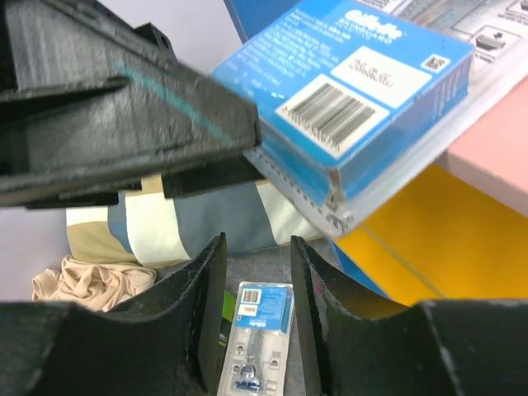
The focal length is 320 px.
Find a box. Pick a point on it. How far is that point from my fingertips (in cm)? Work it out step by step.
Where the fingertips would meet: pixel (258, 243), depth ≈ 14.9 cm
Box: pixel (349, 82), depth ≈ 11.1 cm
Ahead = object depth - fingertip depth = 11.1 - 14.9 = -3.8 cm
Right of the fingertips ≈ 3.2 cm
Down from the fingertips ≈ -6.1 cm
Straight-line distance = √(ahead² + right² + down²) = √((-3.8)² + 3.2² + (-6.1)²) = 7.9 cm
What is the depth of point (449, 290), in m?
0.21
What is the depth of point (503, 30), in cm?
13.8
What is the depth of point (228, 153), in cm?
8.0
